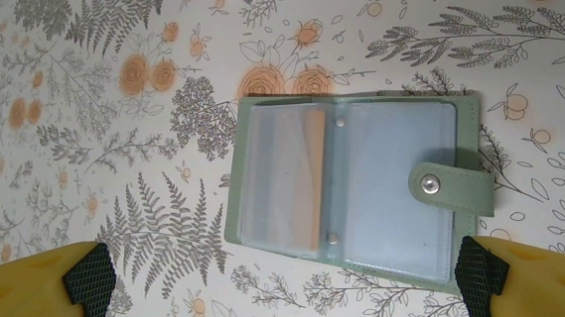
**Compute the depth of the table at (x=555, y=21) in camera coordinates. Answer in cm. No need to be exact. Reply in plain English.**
In camera coordinates, the table at (x=555, y=21) has a depth of 19 centimeters.

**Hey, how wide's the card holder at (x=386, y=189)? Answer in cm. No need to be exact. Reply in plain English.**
Measured across, the card holder at (x=386, y=189) comes to 10 centimeters.

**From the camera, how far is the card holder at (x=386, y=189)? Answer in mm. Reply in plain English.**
The estimated depth of the card holder at (x=386, y=189) from the camera is 217 millimeters.

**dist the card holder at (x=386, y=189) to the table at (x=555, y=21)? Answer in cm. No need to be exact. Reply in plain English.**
The segment joining the card holder at (x=386, y=189) and the table at (x=555, y=21) has a length of 12 centimeters.

